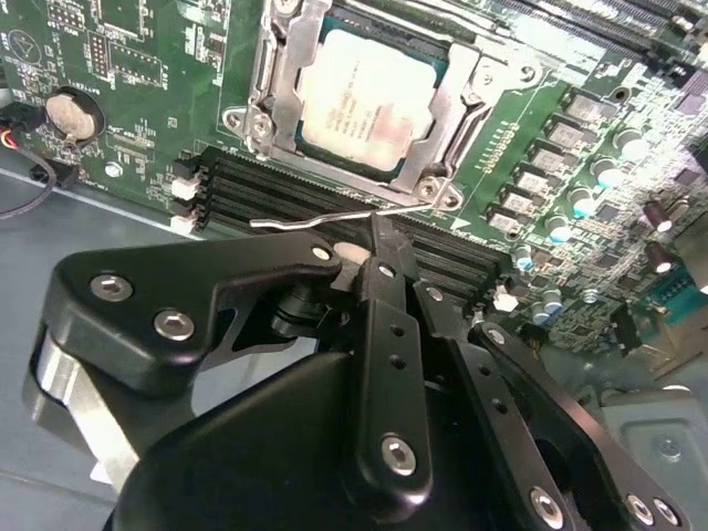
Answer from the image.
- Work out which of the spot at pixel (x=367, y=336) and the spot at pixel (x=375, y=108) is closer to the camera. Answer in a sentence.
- Of the spot at pixel (x=367, y=336) and the spot at pixel (x=375, y=108), the lower depth value goes to the spot at pixel (x=367, y=336).
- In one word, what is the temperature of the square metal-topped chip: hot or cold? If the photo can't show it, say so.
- Unknown
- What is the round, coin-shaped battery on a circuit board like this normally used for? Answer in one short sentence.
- It keeps the clock and settings powered when the computer is off.
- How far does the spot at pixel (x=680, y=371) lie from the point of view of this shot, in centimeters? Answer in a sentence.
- Relative to the camera, the spot at pixel (x=680, y=371) sits at a depth of 18.6 centimetres.
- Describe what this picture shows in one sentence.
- A black mechanical gripper reaches over a green computer motherboard with a processor held in a metal socket frame and a row of long black slots beside it.
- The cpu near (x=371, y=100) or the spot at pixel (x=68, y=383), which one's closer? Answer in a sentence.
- Comparing the spot at pixel (x=68, y=383) and the cpu near (x=371, y=100), the smaller distance from the camera belongs to the spot at pixel (x=68, y=383).
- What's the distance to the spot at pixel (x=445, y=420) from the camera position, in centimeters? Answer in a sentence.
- The spot at pixel (x=445, y=420) has a depth from the camera of 8.7 centimetres.
